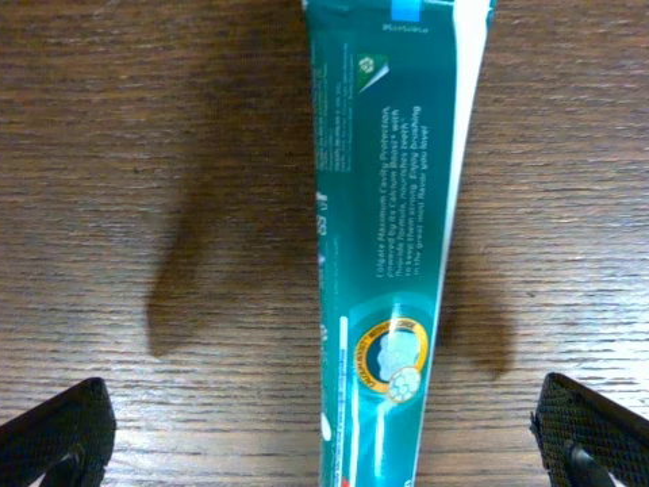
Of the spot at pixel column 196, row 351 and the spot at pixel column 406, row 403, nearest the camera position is the spot at pixel column 406, row 403.
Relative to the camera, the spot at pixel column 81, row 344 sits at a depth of 11cm.
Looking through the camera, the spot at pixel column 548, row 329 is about 10cm away.
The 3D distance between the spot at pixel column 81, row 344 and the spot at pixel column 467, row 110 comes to 10cm.
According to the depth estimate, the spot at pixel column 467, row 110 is 8cm from the camera.
